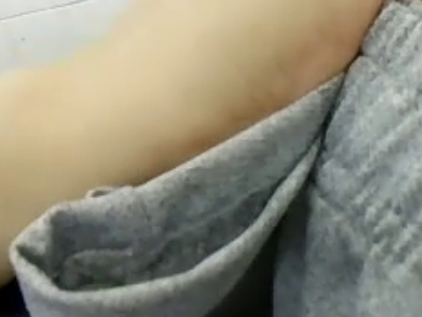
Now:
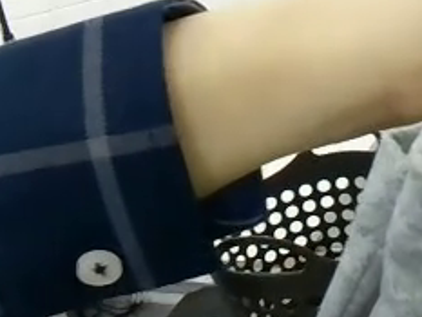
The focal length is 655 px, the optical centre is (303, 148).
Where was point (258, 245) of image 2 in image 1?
hidden
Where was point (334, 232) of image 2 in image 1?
hidden
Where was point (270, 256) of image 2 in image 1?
hidden
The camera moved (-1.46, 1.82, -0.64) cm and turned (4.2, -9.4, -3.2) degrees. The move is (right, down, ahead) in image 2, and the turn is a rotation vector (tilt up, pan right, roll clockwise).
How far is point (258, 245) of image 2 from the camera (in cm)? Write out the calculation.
In image 1: hidden, so can't triangulate
Depth ≈ 73.6 cm
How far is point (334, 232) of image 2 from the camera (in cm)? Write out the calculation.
In image 1: hidden, so can't triangulate
Depth ≈ 79.2 cm
